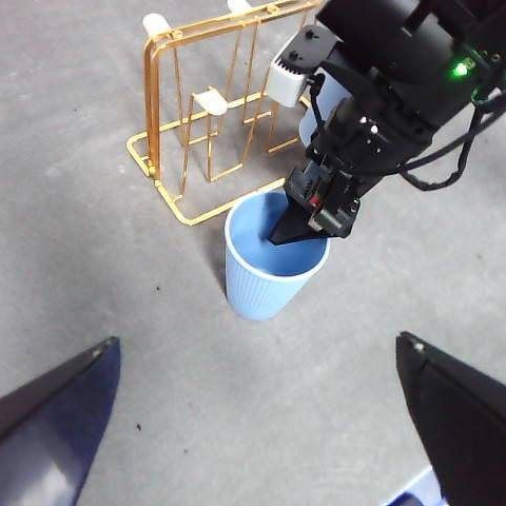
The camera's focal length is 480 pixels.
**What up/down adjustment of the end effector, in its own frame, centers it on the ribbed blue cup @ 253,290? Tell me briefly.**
It's 92mm down.

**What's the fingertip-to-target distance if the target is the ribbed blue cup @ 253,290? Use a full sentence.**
Measured at the fingertips, my distance to the ribbed blue cup @ 253,290 is 255mm.

